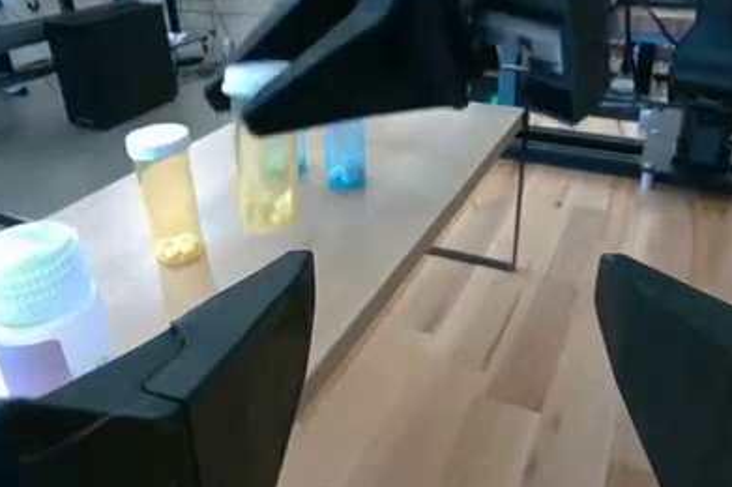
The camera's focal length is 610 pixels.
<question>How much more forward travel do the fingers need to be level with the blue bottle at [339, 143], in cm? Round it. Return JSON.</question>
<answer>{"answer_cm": 24}</answer>
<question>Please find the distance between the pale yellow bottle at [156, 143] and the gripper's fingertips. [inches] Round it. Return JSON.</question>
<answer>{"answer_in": 8}</answer>
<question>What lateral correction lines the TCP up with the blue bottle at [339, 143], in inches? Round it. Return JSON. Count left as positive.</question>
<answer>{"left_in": 2}</answer>
